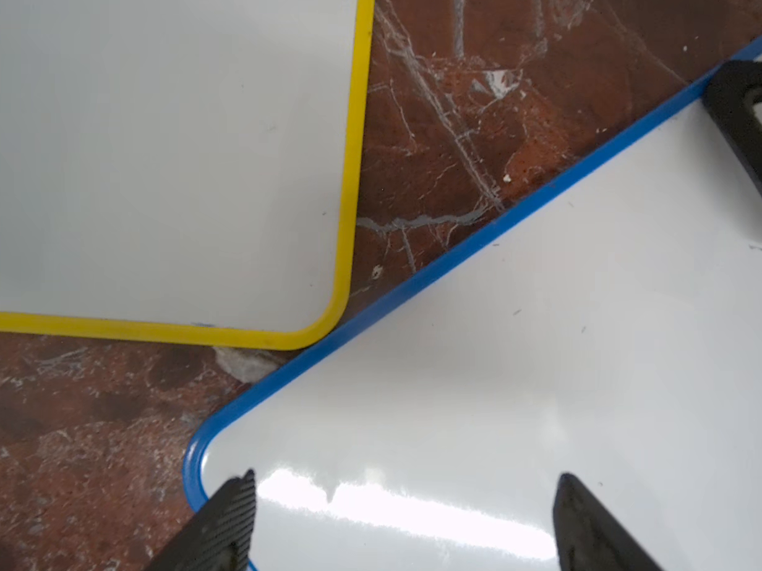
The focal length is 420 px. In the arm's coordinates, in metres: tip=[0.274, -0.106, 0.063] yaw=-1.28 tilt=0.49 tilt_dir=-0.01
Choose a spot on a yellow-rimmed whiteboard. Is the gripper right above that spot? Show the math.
Yellow-rimmed whiteboard: at (85, 71)
Going straight down, the gripper lands at: (371, 415)
Gap right in the image ≈ -0.091 m
Gap up in the image ≈ 0.108 m
Image right, in the arm's axes = (cos(yaw), sin(yaw)) = (cos(-1.28), sin(-1.28)) = (0.287, -0.958)
Image up, in the arm's axes = (-sin(yaw), cos(yaw)) = (0.958, 0.287)
Move = gap right * image right + gap up * image up = -0.091 * (0.287, -0.958) + 0.108 * (0.958, 0.287) = (0.077, 0.118) m
Target = tip + move = (0.274, -0.106) + (0.077, 0.118) = (0.351, 0.012) m
Distance to move = sqrt(0.077^2 + 0.118^2) = 0.141 m
Lined up (within 0.02 m)? 0.141 >= 0.02, so no
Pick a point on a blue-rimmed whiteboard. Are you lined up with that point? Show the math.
Blue-rimmed whiteboard: at (621, 342)
Going straight down, the gripper lands at: (371, 415)
Gap right in the image ≈ 0.097 m
Gap up in the image ≈ 0.022 m
Image right, in the arm's axes = (cos(yaw), sin(yaw)) = (cos(-1.28), sin(-1.28)) = (0.287, -0.958)
Image up, in the arm's axes = (-sin(yaw), cos(yaw)) = (0.958, 0.287)
Move = gap right * image right + gap up * image up = 0.097 * (0.287, -0.958) + 0.022 * (0.958, 0.287) = (0.049, -0.087) m
Target = tip + move = (0.274, -0.106) + (0.049, -0.087) = (0.323, -0.193) m
Distance to move = sqrt(0.049^2 + (-0.087)^2) = 0.100 m
Lined up (within 0.02 m)? 0.100 >= 0.02, so no
